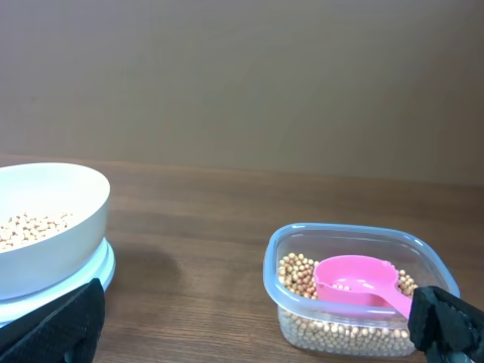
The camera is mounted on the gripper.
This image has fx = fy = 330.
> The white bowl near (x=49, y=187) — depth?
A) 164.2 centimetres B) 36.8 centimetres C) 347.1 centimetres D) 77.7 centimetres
B)
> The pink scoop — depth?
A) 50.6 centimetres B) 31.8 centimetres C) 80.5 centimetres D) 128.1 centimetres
B)
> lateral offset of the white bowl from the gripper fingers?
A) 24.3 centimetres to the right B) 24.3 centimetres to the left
B)
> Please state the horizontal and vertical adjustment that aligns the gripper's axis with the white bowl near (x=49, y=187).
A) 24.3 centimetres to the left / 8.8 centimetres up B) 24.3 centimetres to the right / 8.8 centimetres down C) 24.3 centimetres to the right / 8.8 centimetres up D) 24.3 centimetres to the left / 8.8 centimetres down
D)
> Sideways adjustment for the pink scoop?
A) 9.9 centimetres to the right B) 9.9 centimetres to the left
A)
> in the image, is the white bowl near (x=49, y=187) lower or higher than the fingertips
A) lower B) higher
B)
